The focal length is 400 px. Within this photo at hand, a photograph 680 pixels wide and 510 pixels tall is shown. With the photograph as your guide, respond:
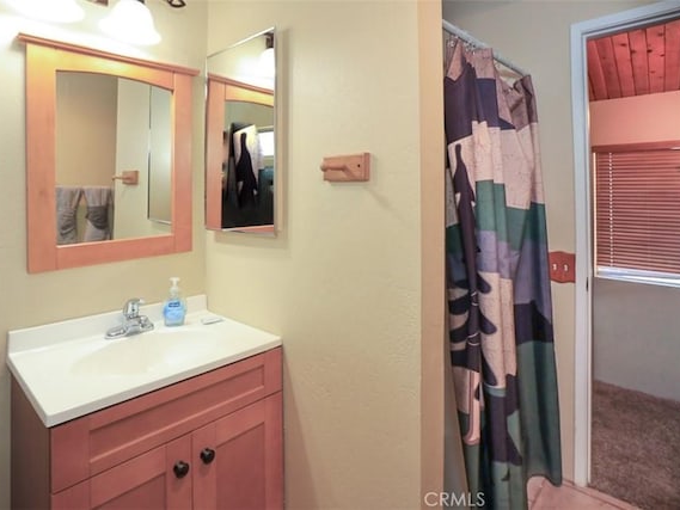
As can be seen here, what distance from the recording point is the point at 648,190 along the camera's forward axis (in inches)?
122

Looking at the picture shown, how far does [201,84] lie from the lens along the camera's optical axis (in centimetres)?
173

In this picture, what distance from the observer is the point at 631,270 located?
3.20 m

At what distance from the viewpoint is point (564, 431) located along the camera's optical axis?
1910 millimetres

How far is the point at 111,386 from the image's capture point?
1.06m

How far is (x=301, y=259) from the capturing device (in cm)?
136

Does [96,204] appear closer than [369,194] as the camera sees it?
No

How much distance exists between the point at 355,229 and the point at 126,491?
3.03ft

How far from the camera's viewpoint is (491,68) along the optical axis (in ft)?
4.27

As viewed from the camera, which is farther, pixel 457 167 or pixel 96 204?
pixel 96 204

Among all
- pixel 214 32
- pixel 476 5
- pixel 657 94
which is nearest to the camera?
pixel 214 32

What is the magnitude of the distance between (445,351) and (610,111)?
3.11m

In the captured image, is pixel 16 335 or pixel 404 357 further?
pixel 16 335

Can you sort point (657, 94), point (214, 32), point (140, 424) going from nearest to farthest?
point (140, 424) → point (214, 32) → point (657, 94)

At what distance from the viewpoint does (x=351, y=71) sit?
1.16 m

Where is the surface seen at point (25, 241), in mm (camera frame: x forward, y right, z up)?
(1337, -1031, 43)

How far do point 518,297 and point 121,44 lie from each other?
176 centimetres

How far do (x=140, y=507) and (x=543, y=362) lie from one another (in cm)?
143

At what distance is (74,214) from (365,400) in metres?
1.20

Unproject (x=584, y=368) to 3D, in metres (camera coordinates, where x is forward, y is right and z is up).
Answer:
(1.85, 1.16, -0.54)

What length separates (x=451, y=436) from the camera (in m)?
1.40

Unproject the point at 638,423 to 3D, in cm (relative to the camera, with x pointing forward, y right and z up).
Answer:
(250, 191, -108)

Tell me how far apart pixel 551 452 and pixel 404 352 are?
98 centimetres
